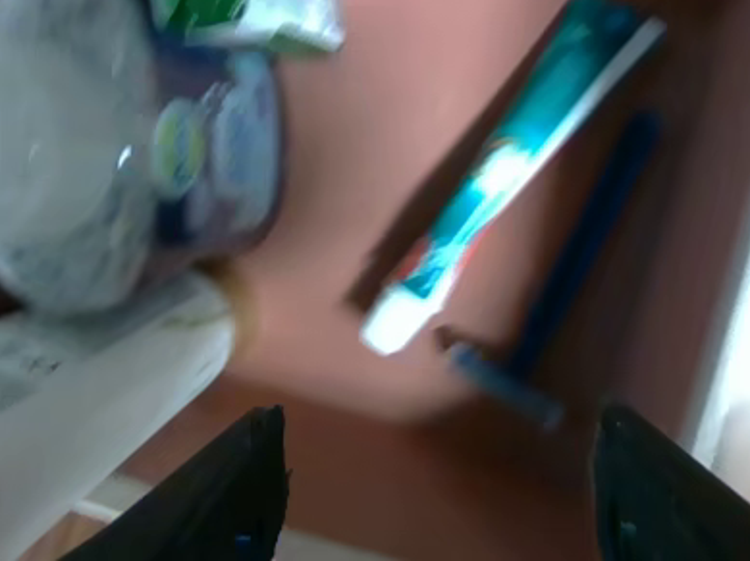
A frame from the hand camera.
Compared with the jaws, the toothpaste tube is off to the right.
In camera coordinates, the toothpaste tube has a depth of 21.5 centimetres.
